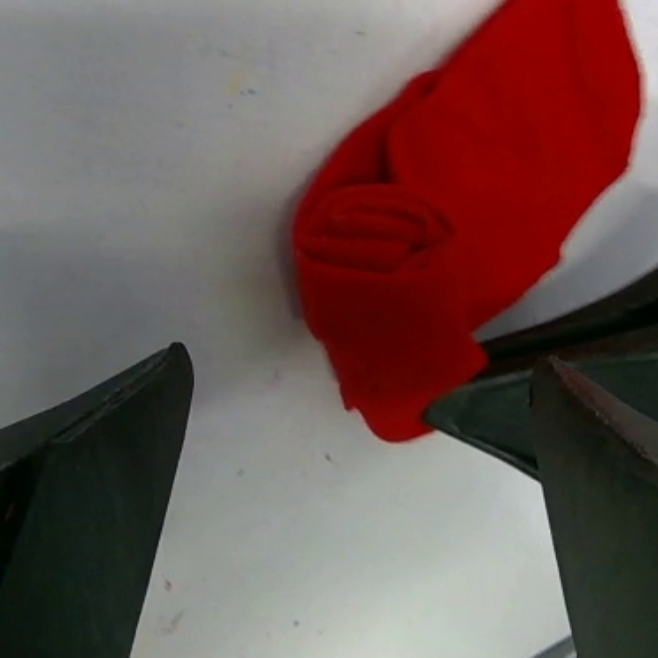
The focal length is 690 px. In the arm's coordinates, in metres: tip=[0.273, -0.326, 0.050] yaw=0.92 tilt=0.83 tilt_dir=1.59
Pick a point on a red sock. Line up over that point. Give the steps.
Red sock: pixel (415, 210)
Where the gripper would land: (265, 309)
Gap right in the image ≈ 0.029 m
Gap up in the image ≈ 0.026 m
Image right, in the arm's axes = (cos(yaw), sin(yaw)) = (cos(0.92), sin(0.92)) = (0.606, 0.796)
Image up, in the arm's axes = (-sin(yaw), cos(yaw)) = (-0.796, 0.606)
Move = gap right × image right + gap up × image up = 0.029 × (0.606, 0.796) + 0.026 × (-0.796, 0.606) = (-0.003, 0.039) m
Goal = tip + move = (0.273, -0.326) + (-0.003, 0.039) = (0.270, -0.287) m
Distance to move = √((-0.003)² + 0.039²) = 0.039 m
Lined up to begin with (within 0.02 m)? 0.039 ≥ 0.02, so no
